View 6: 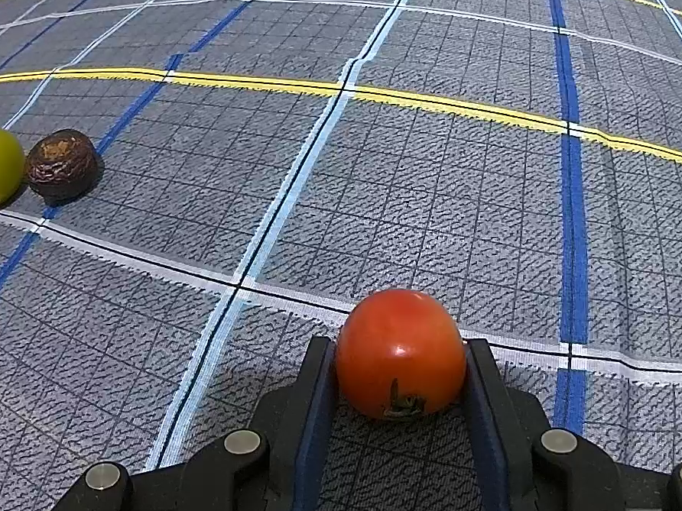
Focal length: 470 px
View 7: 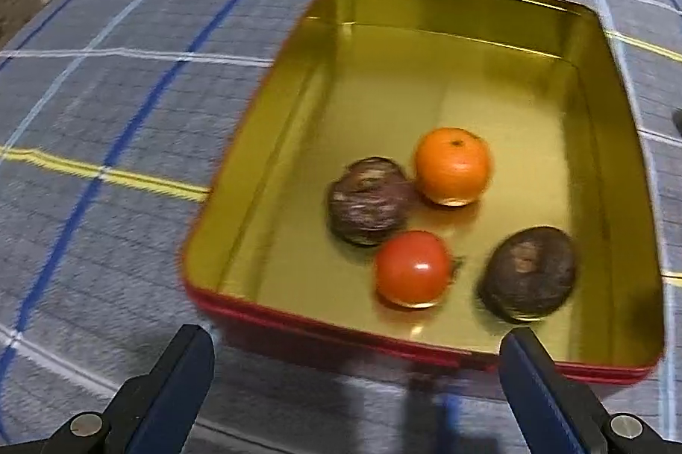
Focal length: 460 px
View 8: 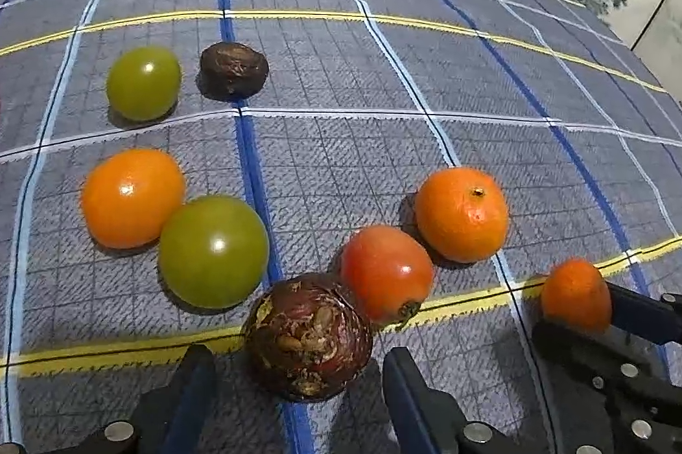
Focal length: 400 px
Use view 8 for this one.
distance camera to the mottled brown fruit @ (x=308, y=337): 10.4cm
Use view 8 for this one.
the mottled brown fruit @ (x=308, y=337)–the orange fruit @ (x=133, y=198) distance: 7.3cm
